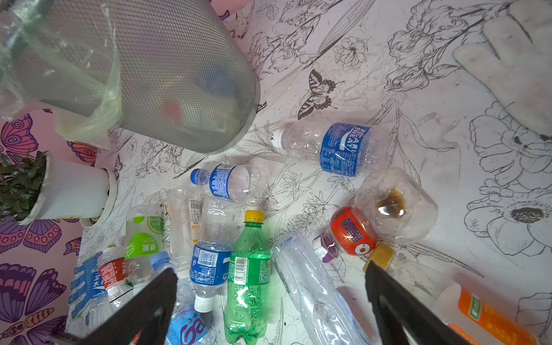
(1) Work out the vector from the gripper's fingertips to the green bottle, giving x, y, z in mm along the camera axes x right, y up, z backward.
Solution: [-33, -126, -159]
(2) Report the vector from the camera to the blue label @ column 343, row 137 as three numbers in mm, with axes x right, y up, z backward.
Solution: [90, 37, -240]
